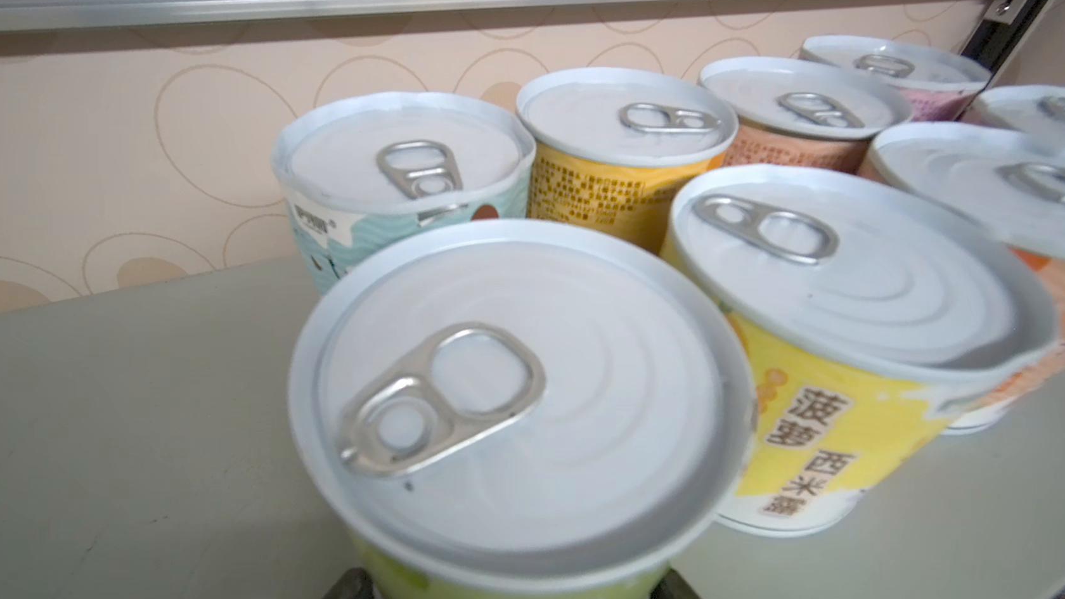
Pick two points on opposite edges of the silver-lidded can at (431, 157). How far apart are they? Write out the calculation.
Real span: about 7.4 cm
Edge pixels: (289, 213), (519, 123)
Apparent span = sqrt((519 - 289)^2 + (213 - 123)^2) = 247 px
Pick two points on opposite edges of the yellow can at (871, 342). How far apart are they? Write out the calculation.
Real span: about 7.4 cm
Edge pixels: (836, 172), (897, 466)
Apparent span = sqrt((897 - 836)^2 + (466 - 172)^2) = 300 px
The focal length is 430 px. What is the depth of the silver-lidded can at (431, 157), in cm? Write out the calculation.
Distance = focal length * real span / apparent span = 430 * 7.4 / 247 = 12.9 cm
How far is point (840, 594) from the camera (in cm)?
10.5
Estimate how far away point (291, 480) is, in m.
0.121
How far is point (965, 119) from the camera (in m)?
0.162
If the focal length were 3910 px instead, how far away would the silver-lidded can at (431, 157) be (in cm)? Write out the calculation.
Distance = focal length * real span / apparent span = 3910 * 7.4 / 247 = 117.1 cm
